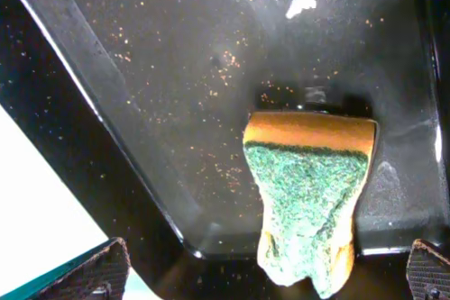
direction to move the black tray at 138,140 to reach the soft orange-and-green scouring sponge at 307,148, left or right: right
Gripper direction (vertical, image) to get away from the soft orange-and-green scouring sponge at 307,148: down.
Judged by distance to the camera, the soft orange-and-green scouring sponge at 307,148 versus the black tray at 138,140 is closer.
